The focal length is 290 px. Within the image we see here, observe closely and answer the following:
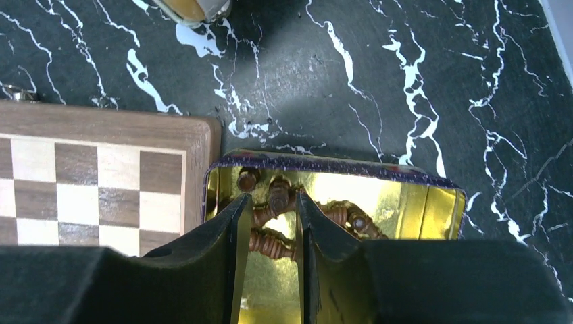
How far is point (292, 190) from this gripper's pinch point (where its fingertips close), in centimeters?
7.9

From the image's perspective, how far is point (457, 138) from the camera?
234mm

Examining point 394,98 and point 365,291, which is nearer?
point 365,291

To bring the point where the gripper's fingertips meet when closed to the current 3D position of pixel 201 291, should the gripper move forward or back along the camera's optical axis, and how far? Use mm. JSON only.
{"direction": "back", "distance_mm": 80}

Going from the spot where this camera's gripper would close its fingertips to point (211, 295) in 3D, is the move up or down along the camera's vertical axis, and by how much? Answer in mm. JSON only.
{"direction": "down", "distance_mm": 18}

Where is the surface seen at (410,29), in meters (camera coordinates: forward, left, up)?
(0.218, -0.093, 0.102)

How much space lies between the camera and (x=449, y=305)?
29 millimetres

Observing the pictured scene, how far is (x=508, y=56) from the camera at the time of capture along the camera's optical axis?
0.730 ft

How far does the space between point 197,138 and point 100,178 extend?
0.258ft

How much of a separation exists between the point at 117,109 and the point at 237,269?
156 mm

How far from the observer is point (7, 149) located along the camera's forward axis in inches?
8.17

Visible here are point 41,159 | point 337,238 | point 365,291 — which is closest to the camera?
point 365,291

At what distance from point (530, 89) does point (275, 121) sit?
7.93 inches

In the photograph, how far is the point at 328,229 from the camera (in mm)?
94

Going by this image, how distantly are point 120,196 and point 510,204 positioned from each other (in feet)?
1.026

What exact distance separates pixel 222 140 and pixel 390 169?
0.128 meters

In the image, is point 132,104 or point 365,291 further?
point 132,104

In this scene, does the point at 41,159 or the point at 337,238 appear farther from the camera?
the point at 41,159

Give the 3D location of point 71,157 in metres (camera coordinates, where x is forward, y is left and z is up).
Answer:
(0.209, 0.155, 0.005)

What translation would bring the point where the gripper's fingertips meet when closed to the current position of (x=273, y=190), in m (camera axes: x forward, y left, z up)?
(0.071, 0.002, -0.001)

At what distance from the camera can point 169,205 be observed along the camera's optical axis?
0.708 feet

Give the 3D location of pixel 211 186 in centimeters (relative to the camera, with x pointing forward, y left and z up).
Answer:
(19.7, 5.1, -1.5)

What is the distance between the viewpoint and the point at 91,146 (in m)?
0.208

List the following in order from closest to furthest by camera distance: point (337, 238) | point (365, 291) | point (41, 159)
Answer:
point (365, 291)
point (337, 238)
point (41, 159)

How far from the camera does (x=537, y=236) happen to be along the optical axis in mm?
251

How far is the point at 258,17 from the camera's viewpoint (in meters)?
0.216

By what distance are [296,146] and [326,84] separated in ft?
0.176
